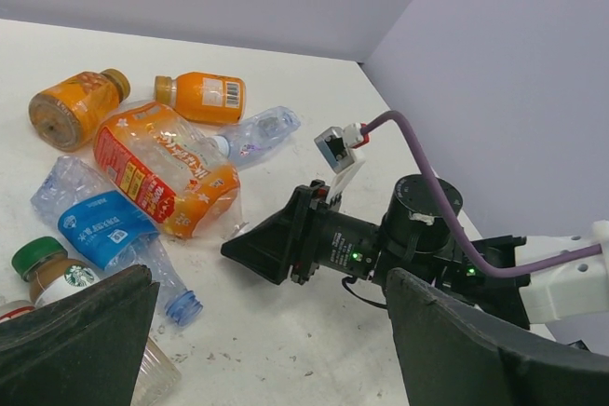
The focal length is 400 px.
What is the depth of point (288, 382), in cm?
42.4
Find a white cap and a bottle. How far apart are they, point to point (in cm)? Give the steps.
White cap: pixel (222, 143), depth ≈ 50.5 cm
Bottle: pixel (206, 97), depth ≈ 52.4 cm
Gap in the image plane ≈ 6.9 cm
Depth gap = 52.4 - 50.5 = 1.9 cm
Distance = √(gap in the image plane² + depth gap²) = √(6.9² + 1.9²) = 7.2 cm
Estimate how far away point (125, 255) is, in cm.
36.9
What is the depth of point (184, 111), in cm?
53.4
